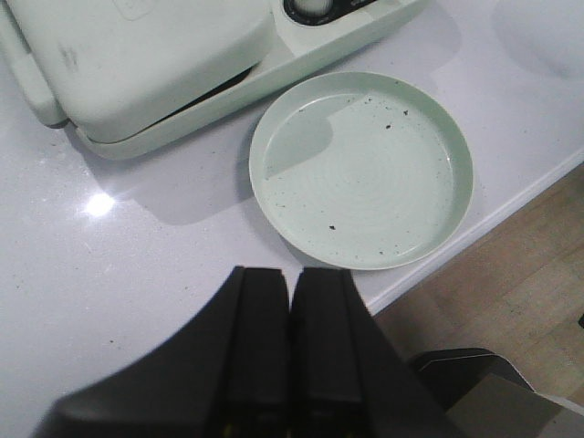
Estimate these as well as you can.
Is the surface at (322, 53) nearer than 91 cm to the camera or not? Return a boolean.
true
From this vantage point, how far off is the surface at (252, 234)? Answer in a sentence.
Its depth is about 36.2 cm.
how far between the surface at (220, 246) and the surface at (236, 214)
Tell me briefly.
Close to 3.0 cm.
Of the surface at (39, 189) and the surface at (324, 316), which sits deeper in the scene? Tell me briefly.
the surface at (39, 189)
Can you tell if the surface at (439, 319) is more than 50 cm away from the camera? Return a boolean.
true
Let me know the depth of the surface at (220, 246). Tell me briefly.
Approximately 35.8 cm.
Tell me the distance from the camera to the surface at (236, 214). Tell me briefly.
Looks like 36.9 cm.
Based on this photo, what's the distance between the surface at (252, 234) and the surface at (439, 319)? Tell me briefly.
Close to 85.3 cm.
